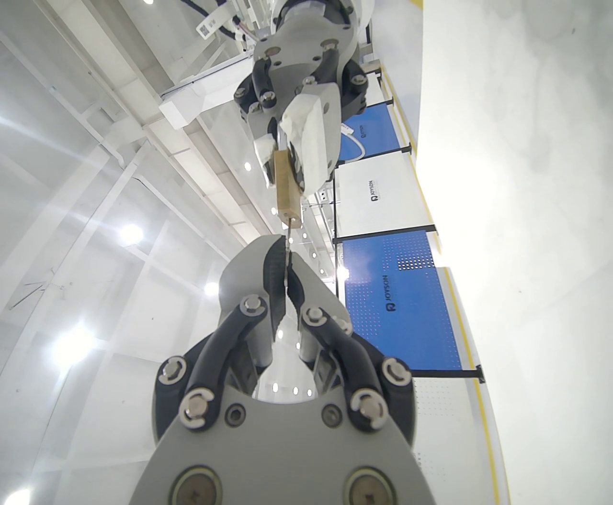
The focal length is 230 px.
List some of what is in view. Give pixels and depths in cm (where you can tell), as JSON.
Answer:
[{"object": "padlock", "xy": [286, 191], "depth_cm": 12.1}, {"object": "thin metal key", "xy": [288, 238]}]

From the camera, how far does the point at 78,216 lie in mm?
2149

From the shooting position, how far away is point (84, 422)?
1.980 meters

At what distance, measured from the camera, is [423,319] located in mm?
2052

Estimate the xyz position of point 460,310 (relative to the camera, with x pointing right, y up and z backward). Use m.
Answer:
(1.533, -0.499, -1.995)

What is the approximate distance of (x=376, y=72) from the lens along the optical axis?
439.2cm

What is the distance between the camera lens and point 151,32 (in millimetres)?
3045

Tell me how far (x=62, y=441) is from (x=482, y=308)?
3180 millimetres

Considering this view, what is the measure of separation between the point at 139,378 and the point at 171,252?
1570 millimetres

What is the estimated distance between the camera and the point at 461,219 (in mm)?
422

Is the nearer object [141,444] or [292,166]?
[292,166]

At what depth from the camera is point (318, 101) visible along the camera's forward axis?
0.107 meters

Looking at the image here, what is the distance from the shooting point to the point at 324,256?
5754 mm

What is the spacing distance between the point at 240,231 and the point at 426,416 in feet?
13.555

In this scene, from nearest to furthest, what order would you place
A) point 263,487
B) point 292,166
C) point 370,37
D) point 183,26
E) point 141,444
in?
point 263,487, point 292,166, point 141,444, point 183,26, point 370,37

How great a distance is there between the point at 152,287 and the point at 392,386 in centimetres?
326.0

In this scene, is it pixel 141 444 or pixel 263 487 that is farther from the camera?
pixel 141 444

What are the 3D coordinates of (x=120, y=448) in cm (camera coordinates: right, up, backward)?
(-181.6, -207.6, -225.0)
